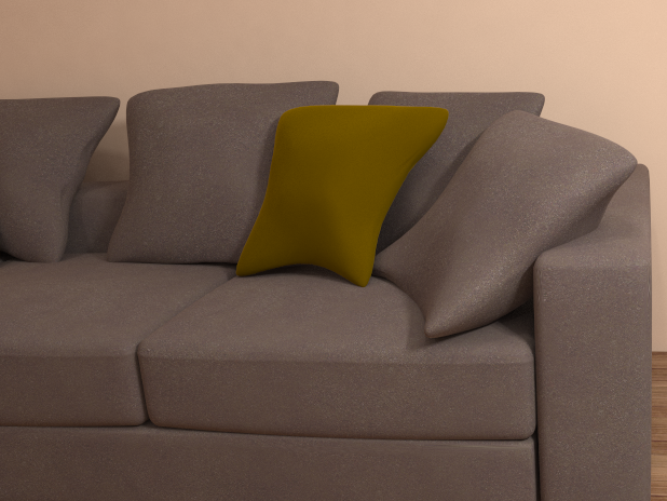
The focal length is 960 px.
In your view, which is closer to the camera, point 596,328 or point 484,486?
point 596,328

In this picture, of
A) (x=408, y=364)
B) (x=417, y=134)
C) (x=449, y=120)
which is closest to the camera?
(x=408, y=364)

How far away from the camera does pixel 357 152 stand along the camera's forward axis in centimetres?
272

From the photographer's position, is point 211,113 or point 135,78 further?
point 135,78

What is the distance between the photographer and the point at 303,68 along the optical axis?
12.1 feet

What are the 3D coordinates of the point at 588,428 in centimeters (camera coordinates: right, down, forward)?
(59, 41, 217)

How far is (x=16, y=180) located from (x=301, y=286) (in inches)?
51.6

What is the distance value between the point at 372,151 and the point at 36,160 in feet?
4.63

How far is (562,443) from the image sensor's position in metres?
2.20

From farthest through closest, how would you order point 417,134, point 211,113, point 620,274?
point 211,113
point 417,134
point 620,274

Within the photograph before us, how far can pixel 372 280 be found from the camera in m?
2.72

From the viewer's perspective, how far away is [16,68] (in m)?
4.05

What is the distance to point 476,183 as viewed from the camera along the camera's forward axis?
2.41 meters

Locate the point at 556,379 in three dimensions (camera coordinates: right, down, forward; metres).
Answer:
(0.52, 0.30, 2.17)

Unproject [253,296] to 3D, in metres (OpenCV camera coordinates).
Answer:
(-0.23, 0.13, 2.73)

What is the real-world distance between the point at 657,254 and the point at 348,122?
1.35 m

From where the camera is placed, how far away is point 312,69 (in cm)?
367

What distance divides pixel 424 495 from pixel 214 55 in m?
2.08

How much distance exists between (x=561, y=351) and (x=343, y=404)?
1.81 feet

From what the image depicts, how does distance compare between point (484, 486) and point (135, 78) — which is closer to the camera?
point (484, 486)

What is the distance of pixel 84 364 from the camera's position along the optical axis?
254cm

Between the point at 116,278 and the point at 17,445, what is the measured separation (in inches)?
24.0

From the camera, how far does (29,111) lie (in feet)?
12.0
